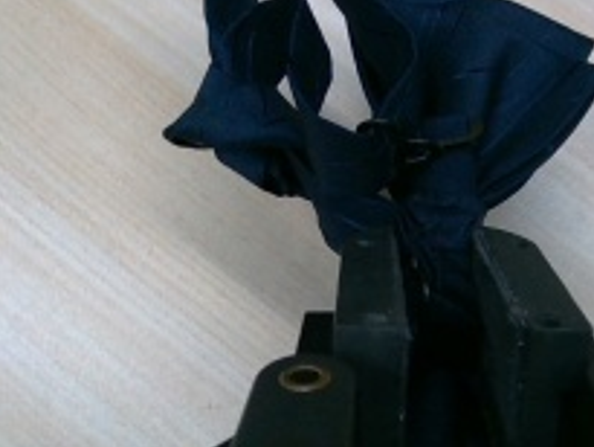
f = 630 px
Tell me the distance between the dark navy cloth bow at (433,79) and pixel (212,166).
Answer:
67 millimetres.
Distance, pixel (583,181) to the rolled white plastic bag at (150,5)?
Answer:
Not in view.
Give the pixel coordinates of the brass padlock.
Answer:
Brass padlock not visible.
